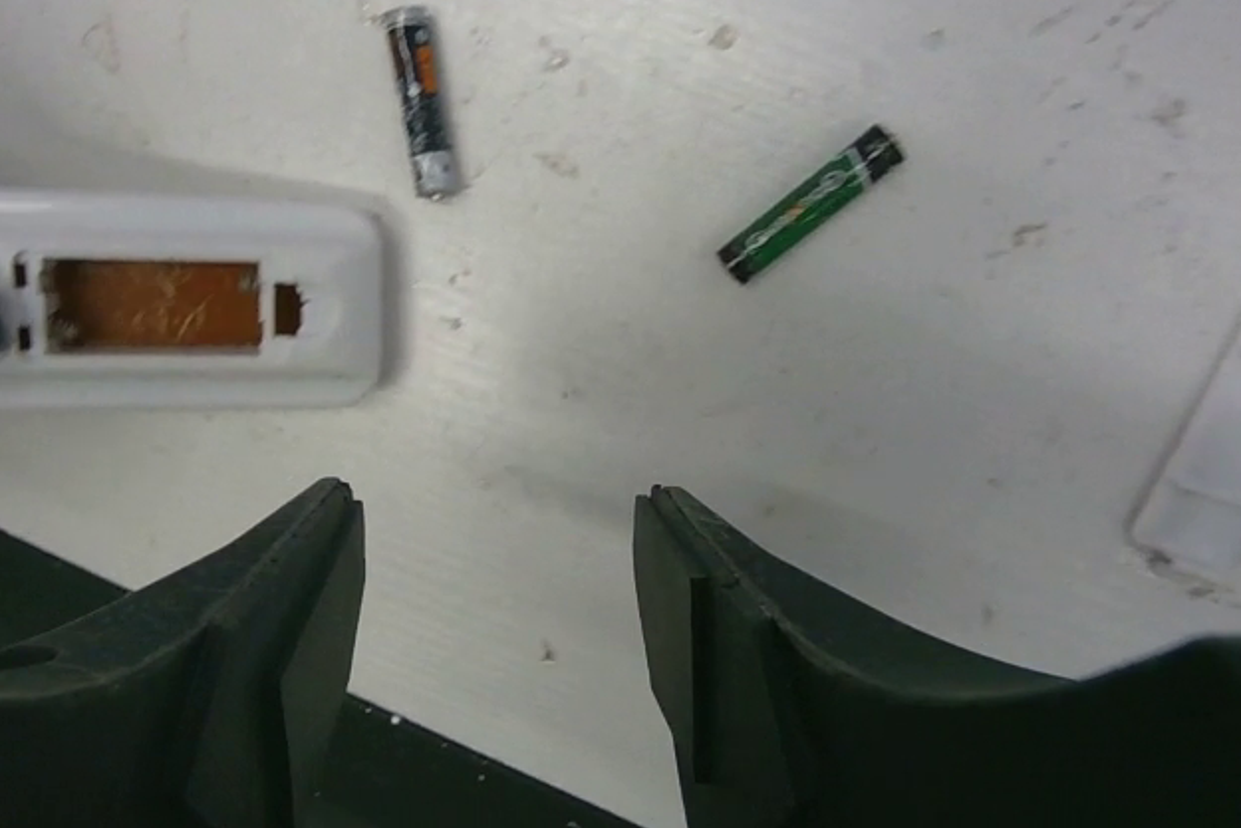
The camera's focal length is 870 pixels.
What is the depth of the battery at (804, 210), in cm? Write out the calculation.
Actual size ~ 4.2 cm
Endpoints: (729, 271), (893, 139)
Size in the image = sqrt((893 - 729)**2 + (271 - 139)**2) = 211 px
Depth = focal length * actual size / size in the image = 870 * 4.2 / 211 = 17.3 cm
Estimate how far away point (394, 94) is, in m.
0.205
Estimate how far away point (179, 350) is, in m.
0.204
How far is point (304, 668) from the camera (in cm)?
11.0
